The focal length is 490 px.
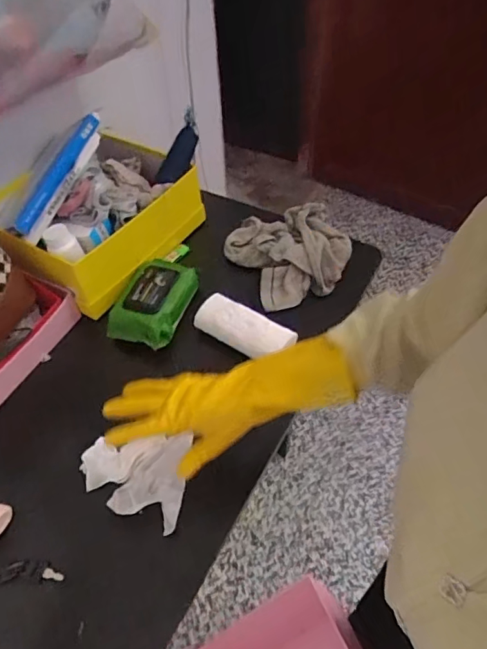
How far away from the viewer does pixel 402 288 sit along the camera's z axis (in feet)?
5.899

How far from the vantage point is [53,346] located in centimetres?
74.6

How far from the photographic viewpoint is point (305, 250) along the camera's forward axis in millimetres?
819

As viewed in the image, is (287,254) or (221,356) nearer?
(221,356)

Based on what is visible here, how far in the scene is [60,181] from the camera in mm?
735

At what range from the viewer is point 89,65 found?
73.0 centimetres

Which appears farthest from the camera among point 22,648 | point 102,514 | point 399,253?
point 399,253

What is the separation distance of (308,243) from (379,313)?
1.181ft

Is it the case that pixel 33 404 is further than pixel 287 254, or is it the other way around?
pixel 287 254

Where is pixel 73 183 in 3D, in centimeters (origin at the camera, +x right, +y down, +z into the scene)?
(-26.4, -22.0, 75.5)

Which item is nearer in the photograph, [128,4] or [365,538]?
[128,4]

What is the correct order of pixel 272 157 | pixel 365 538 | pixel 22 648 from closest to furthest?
pixel 22 648 → pixel 365 538 → pixel 272 157

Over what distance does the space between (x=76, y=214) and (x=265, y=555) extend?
3.121ft

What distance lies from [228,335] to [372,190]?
1.731 meters

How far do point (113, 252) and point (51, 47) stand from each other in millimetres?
283

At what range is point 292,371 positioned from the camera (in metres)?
0.500

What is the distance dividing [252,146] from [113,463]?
1941mm

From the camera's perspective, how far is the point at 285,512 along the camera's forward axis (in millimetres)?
1303

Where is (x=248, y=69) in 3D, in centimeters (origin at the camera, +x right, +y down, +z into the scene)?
(2.3, -108.3, 206.1)

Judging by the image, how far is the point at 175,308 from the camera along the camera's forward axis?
0.739 metres

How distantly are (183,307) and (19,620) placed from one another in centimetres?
44.1

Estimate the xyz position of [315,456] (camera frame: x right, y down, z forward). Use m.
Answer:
(0.209, 0.382, 1.401)

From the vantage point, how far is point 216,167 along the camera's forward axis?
66.93 inches
